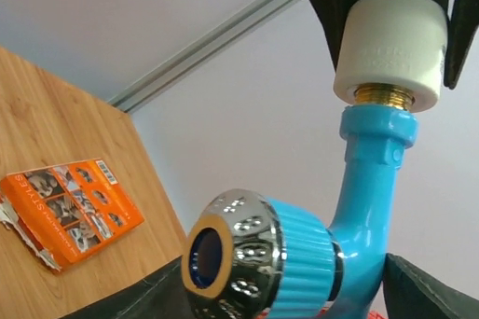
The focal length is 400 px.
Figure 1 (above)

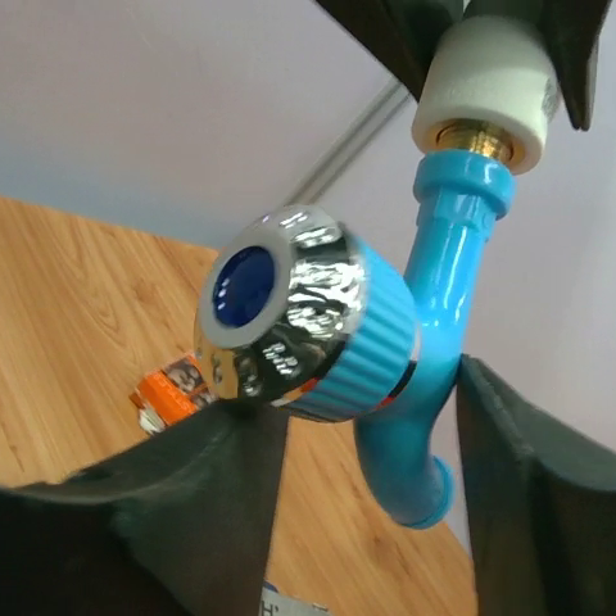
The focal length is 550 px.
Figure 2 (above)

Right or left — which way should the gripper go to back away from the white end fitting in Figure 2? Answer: left
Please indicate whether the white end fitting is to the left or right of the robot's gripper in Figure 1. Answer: right
